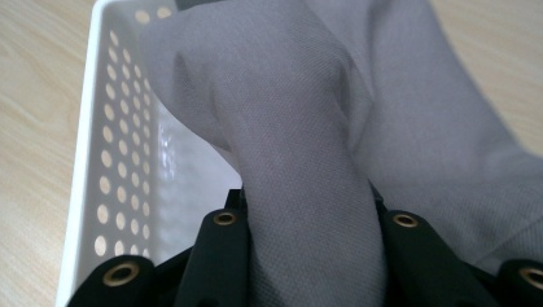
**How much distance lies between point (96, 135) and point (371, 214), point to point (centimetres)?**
12.9 centimetres

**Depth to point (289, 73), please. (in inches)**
3.4 inches

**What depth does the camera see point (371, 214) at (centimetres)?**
7.5 centimetres

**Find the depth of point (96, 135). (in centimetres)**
13.5 centimetres

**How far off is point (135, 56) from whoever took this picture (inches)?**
7.6 inches

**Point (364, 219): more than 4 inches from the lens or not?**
No

